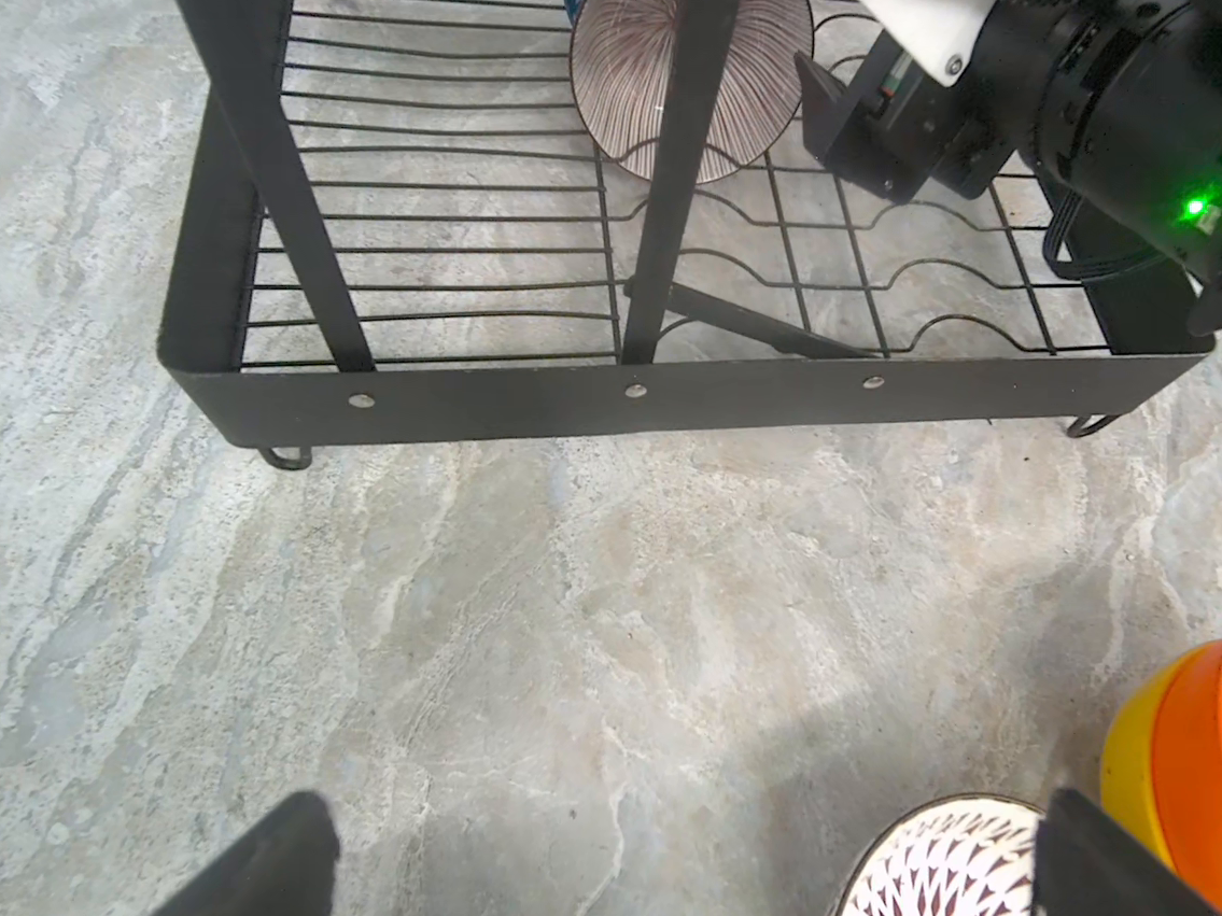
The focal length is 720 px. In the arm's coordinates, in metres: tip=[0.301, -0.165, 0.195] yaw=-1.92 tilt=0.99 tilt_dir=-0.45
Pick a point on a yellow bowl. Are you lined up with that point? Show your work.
Yellow bowl: pixel (1129, 740)
Spot straight below the gripper: (596, 846)
Error right in the picture ≈ 0.183 m
Error up in the picture ≈ 0.028 m
Picture right, in the arm's axes = (cos(yaw), sin(yaw)) = (cos(-1.92), sin(-1.92)) = (-0.342, -0.940)
Picture up, in the arm's axes = (-sin(yaw), cos(yaw)) = (0.940, -0.342)
Move = error right * picture right + error up * picture up = 0.183 * (-0.342, -0.940) + 0.028 * (0.940, -0.342) = (-0.036, -0.182) m
Goal = tip + move = (0.301, -0.165) + (-0.036, -0.182) = (0.265, -0.347) m
Length of the move = sqrt((-0.036)^2 + (-0.182)^2) = 0.186 m
Lined up (within 0.02 m)? 0.186 >= 0.02, so no
